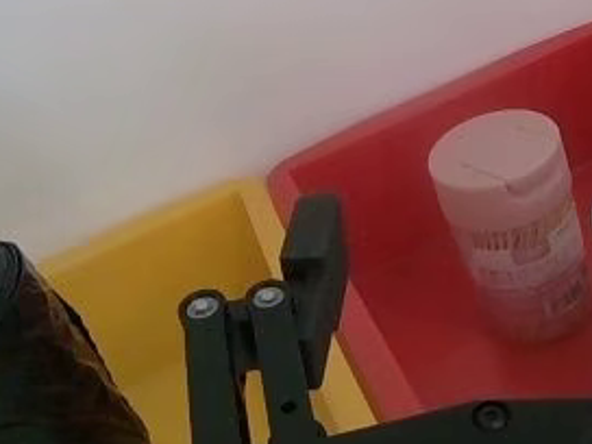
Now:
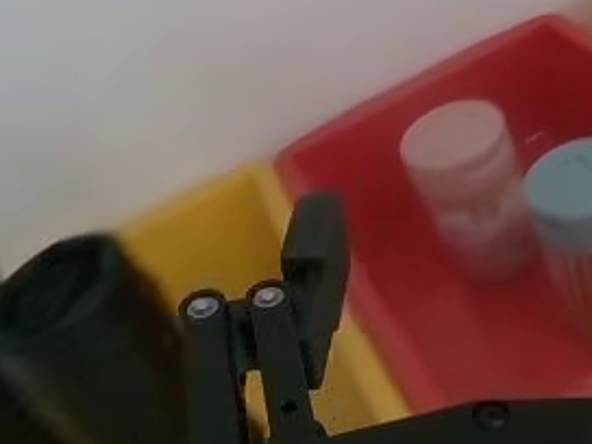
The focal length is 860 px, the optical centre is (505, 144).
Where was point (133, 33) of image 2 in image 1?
[102, 3]
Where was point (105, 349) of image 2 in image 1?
out of view
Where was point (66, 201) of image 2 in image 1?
[4, 210]
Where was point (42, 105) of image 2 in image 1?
out of view
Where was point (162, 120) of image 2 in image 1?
[132, 116]
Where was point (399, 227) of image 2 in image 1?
[418, 265]
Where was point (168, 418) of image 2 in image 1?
out of view
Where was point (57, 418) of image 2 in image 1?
out of view
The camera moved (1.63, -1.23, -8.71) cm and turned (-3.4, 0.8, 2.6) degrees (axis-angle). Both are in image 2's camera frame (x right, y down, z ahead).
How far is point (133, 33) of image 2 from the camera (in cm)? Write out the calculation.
Match in image 1: (102, 3)
Lens distortion: small
Without the rotation = (102, 3) rotated by (3.4, -0.8, -2.6) degrees = (75, -32)
Parallax in y = -32 - 33 = -65 px
Pixels from centre = -32 - 144 = -176 px
Depth = (focal length * move down - pixels from centre * move ahead) / parallax = (860 * (-1.23) - (-176) * (-8.71)) / (-65) = (-1057.8 - 1532.96) / (-65) = -2590.76 / (-65) = 39.9 cm
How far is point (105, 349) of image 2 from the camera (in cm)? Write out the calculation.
Match in image 1: out of view, so can't triangulate
Depth by eye: about 24.5 cm
